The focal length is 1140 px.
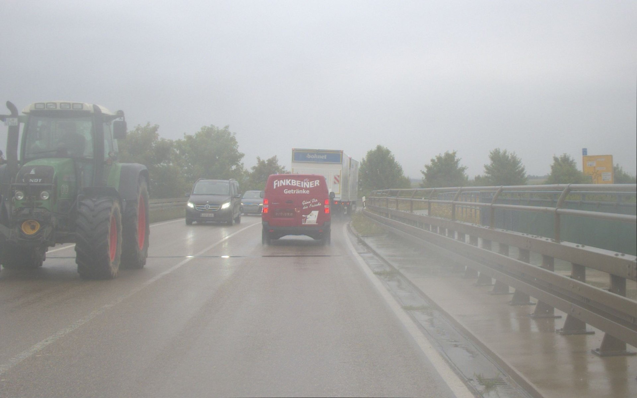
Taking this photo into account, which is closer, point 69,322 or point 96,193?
point 69,322

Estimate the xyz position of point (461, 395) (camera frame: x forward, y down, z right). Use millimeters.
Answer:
(7924, 1392, 1016)

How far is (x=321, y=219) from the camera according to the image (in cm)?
2937

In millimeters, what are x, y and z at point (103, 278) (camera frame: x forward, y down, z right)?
(18162, 1318, -3397)

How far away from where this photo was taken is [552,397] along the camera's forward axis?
7703 millimetres

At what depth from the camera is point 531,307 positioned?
12.9 meters

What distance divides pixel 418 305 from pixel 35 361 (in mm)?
5669

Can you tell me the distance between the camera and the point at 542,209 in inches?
1003

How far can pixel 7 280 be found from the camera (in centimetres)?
1768

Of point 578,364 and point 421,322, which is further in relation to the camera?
point 421,322

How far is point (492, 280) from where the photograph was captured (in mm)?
15856

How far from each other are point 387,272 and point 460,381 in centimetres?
1082

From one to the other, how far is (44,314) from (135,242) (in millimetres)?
6786

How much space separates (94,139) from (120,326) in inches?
398

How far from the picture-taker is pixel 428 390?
820cm

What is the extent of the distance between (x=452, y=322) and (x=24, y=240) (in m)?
9.59

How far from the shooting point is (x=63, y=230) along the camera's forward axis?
61.1 ft

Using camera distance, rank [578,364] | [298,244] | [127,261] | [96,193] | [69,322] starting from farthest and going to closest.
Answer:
[298,244] → [96,193] → [127,261] → [69,322] → [578,364]

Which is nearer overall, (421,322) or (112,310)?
(421,322)

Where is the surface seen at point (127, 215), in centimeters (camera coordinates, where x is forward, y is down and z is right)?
(1867, 33, -311)

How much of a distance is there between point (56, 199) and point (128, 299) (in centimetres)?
440

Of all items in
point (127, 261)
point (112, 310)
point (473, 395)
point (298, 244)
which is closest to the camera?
point (473, 395)

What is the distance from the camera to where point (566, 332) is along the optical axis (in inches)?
418
